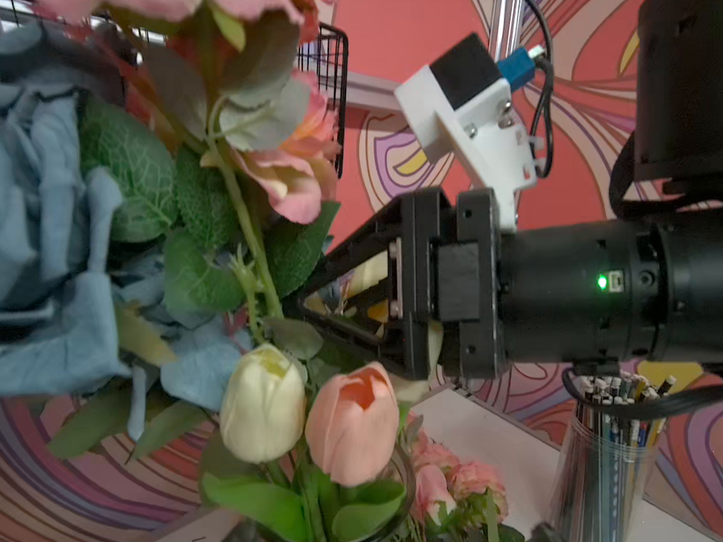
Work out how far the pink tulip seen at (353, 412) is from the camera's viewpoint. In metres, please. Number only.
0.134
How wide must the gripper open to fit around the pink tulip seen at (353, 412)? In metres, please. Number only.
0.035
